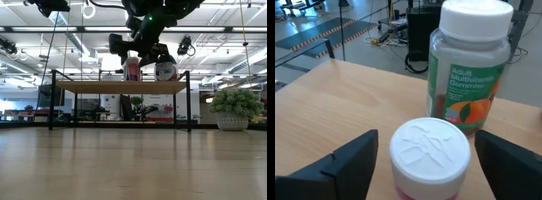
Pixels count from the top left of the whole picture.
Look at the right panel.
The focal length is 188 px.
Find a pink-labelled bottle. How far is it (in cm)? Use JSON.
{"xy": [429, 154], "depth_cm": 8.6}
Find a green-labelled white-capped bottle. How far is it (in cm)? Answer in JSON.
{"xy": [473, 68], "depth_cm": 13.2}
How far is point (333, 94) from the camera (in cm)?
24.3
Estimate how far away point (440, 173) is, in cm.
8.0
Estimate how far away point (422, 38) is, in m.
2.051
